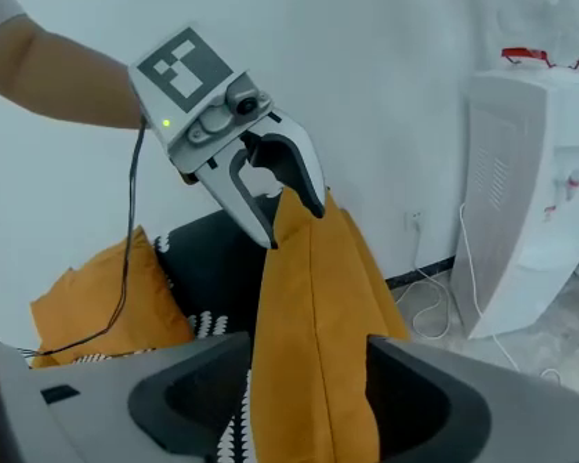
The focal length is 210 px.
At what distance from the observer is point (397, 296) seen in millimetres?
871

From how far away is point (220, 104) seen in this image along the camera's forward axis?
0.145 metres

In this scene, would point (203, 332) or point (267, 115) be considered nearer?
point (267, 115)

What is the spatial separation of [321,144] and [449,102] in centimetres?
40.6

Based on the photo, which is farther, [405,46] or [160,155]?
[160,155]

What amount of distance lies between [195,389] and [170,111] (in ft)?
0.527

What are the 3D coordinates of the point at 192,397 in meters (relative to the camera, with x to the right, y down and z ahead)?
(-0.040, 0.066, 0.067)

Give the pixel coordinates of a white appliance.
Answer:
(539, 205)

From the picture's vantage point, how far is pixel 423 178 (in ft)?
1.936

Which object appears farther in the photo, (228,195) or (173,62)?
(228,195)

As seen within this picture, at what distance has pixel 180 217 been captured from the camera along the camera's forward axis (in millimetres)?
657

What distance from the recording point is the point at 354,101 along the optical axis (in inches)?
18.36

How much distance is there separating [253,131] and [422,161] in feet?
1.953

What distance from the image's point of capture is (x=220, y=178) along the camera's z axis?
0.171 metres

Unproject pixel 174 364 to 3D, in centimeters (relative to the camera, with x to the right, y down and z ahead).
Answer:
(-4.4, 4.9, 6.6)

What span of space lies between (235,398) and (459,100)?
2.571 feet

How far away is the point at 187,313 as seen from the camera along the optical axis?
0.704 meters

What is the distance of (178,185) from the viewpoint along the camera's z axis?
0.593 meters
